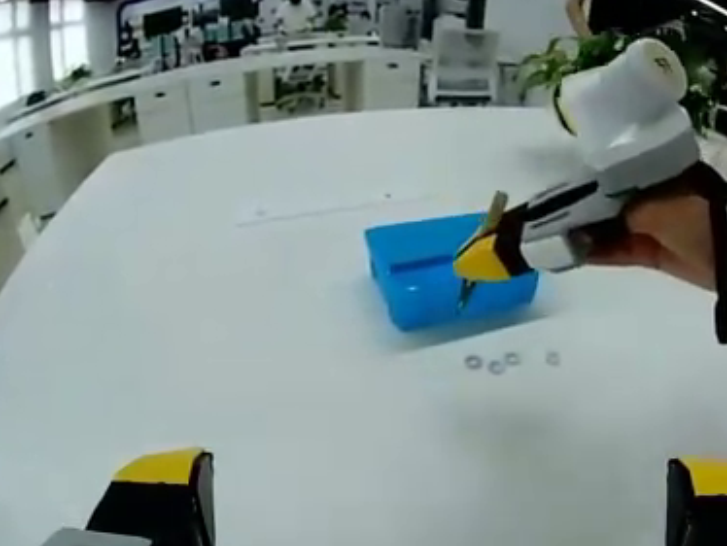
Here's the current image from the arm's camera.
For this image, determine the depth of the washers at pixel 494,366. Tell me briefly.
Roughly 34.5 centimetres.
Depth to point 317,523, please. Tell me briefly.
Maybe 24.1 centimetres.
